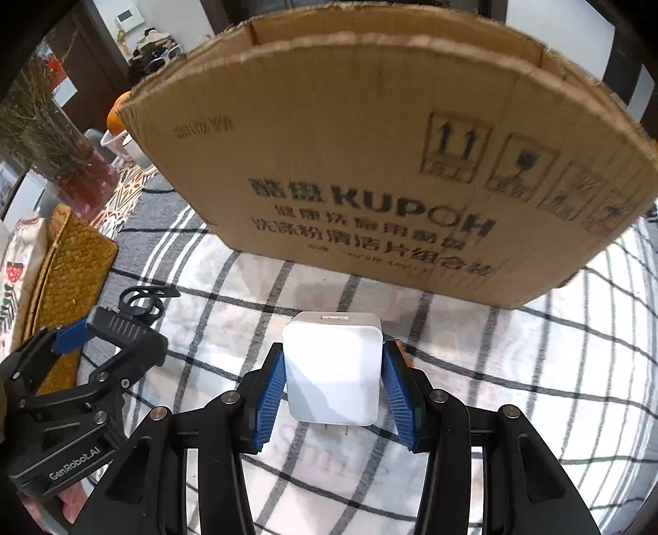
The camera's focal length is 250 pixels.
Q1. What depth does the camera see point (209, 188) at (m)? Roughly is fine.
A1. 0.11 m

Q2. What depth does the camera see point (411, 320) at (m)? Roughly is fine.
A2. 0.16 m

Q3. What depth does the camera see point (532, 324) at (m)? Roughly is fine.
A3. 0.15 m

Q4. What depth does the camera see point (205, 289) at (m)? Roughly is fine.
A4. 0.20 m

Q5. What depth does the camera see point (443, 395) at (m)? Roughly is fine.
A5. 0.07 m

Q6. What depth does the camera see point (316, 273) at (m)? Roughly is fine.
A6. 0.19 m

